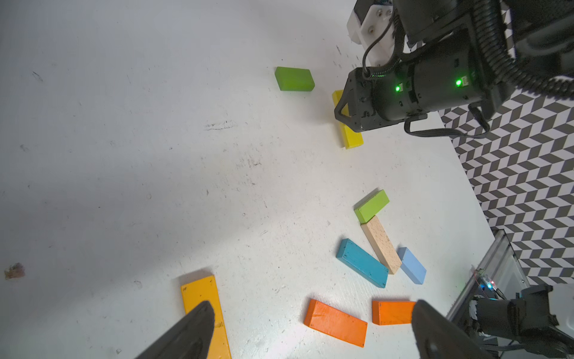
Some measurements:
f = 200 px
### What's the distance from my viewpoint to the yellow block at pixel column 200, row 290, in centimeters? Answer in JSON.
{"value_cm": 19.2}

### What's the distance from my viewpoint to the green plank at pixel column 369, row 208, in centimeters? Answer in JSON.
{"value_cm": 33.3}

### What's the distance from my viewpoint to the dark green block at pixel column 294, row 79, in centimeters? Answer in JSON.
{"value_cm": 32.0}

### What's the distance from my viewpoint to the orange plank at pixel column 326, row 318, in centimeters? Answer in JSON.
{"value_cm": 24.8}

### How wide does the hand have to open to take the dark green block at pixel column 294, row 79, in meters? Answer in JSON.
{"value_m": 0.035}

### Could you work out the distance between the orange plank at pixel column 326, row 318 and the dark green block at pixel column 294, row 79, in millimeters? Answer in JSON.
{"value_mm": 325}

